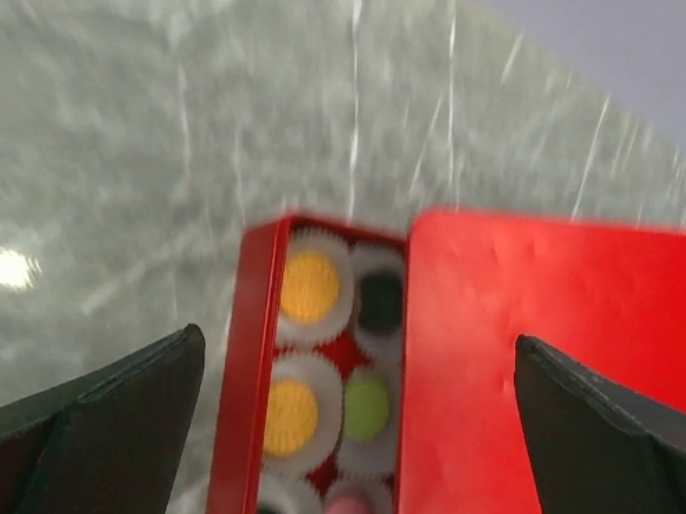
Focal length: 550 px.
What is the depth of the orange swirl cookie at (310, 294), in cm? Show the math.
True size ≈ 4.9 cm
Edges: (310, 250), (310, 322)
Size in the image = 322 - 250 = 72 px
Depth = focal length × true size / size in the image = 550 × 4.9 / 72 = 37.4 cm
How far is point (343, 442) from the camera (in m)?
0.375
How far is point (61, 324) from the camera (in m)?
0.295
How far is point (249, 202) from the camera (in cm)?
36.1
